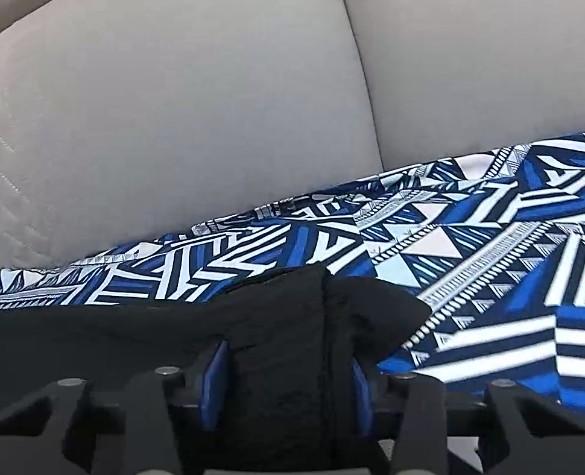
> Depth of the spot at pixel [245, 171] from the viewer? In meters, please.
0.347
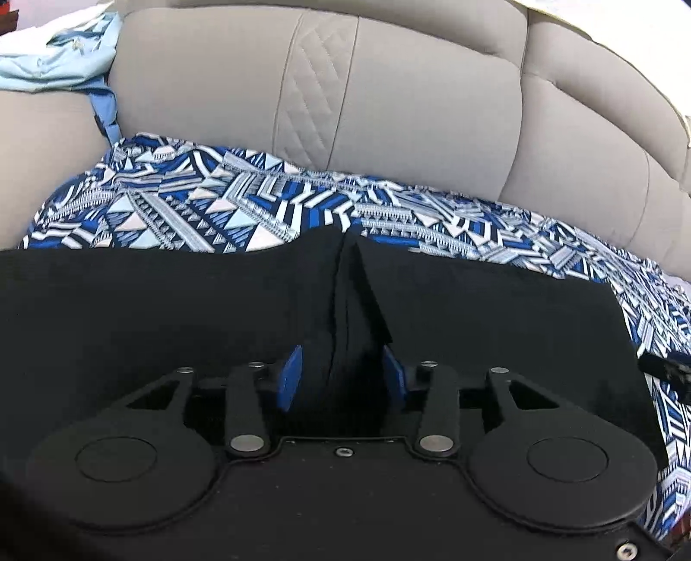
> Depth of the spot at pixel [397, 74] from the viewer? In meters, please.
0.376
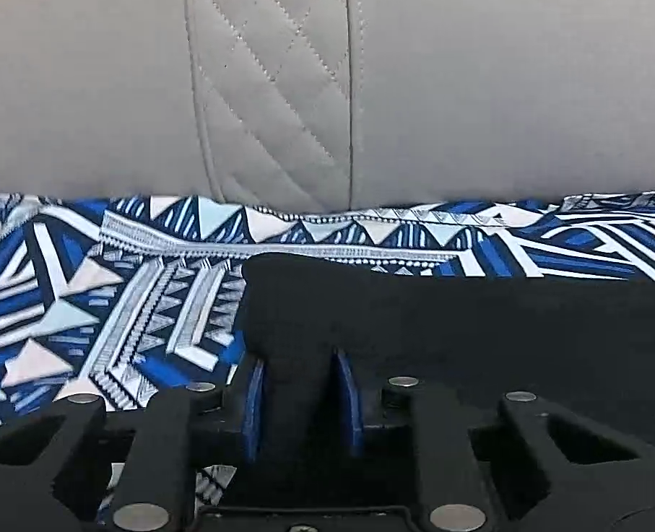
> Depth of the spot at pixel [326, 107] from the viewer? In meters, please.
0.277
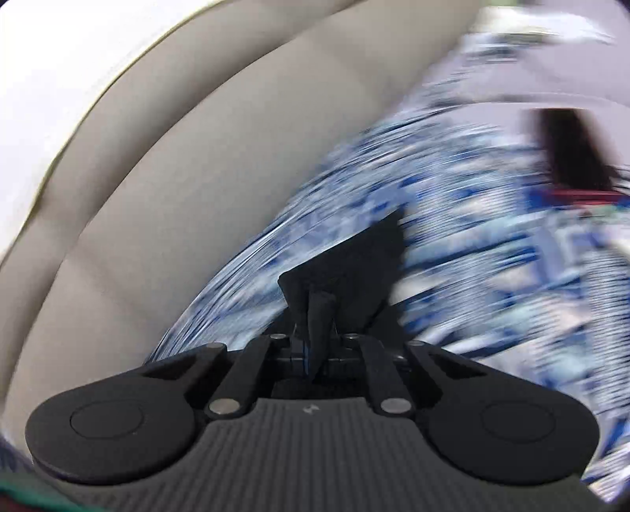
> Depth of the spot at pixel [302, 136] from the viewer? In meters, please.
0.481
